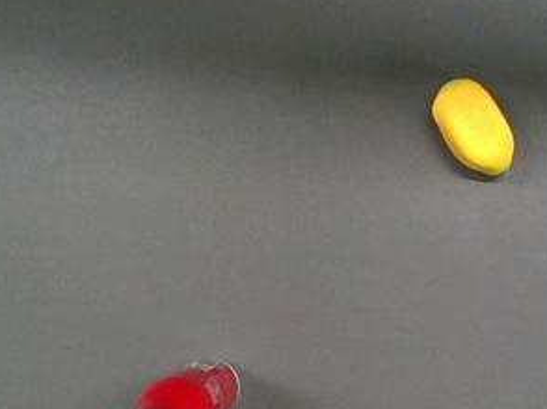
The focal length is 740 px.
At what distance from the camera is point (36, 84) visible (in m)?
0.668

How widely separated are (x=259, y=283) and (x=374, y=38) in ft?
0.748

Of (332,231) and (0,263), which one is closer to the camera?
(332,231)

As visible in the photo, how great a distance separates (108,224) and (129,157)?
0.060 metres

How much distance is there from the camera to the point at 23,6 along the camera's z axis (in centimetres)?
67.0

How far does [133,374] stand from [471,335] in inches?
11.55

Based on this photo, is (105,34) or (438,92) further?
(105,34)

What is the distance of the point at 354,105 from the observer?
62.4cm

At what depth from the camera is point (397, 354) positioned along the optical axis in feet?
2.018

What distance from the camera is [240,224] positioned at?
638mm

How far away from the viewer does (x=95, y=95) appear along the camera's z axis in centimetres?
65.9

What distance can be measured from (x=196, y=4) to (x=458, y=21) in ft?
0.716

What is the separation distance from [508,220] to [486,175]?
1.65 inches

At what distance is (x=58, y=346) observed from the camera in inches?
26.03

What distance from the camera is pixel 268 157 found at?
635 millimetres

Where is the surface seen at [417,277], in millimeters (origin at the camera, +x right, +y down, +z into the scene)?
(121, 62, 613)

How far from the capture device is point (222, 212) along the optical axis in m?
0.641

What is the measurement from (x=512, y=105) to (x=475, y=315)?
0.180m

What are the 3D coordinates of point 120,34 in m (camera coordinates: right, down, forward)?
(-0.125, -0.140, 0.656)

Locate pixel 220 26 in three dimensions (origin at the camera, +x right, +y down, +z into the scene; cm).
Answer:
(-4.2, -14.7, 64.3)

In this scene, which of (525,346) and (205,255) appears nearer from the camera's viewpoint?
(525,346)
